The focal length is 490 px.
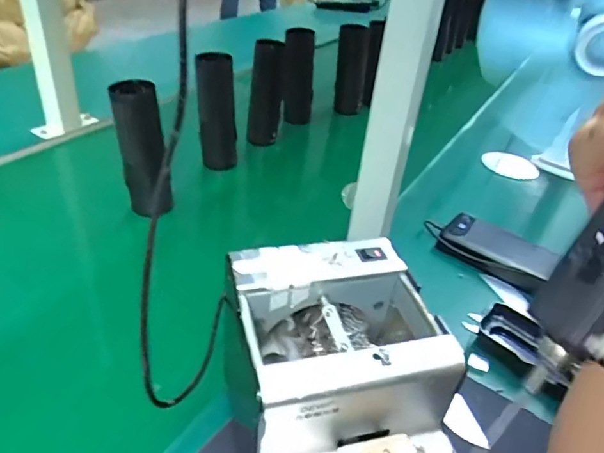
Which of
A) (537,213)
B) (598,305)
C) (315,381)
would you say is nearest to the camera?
(598,305)

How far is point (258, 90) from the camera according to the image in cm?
81.1

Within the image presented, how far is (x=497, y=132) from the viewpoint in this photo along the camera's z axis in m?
0.876

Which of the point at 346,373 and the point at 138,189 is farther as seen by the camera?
the point at 138,189

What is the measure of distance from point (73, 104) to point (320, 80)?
1.819 feet

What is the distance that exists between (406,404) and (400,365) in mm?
37

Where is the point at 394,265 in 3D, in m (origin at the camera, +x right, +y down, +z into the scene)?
(0.067, 0.028, 0.350)

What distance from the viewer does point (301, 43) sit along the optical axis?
829 mm

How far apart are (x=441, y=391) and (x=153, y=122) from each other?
0.471 m

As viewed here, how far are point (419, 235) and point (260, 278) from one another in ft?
1.205

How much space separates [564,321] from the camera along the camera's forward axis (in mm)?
156

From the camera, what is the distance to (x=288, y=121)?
3.232ft

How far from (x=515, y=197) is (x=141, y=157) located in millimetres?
618

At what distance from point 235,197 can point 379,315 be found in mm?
536

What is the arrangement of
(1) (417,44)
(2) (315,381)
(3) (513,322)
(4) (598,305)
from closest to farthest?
(4) (598,305) < (2) (315,381) < (1) (417,44) < (3) (513,322)

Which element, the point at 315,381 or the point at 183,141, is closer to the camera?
the point at 315,381

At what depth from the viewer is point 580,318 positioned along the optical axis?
153 mm

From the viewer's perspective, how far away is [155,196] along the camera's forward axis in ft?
2.058

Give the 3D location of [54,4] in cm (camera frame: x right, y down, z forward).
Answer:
(-36.6, -32.8, 72.0)

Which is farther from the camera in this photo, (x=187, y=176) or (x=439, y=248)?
(x=187, y=176)

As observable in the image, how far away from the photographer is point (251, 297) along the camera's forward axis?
1.056 feet

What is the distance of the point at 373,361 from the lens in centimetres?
27.9

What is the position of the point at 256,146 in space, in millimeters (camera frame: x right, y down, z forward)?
(-81, -143, 866)
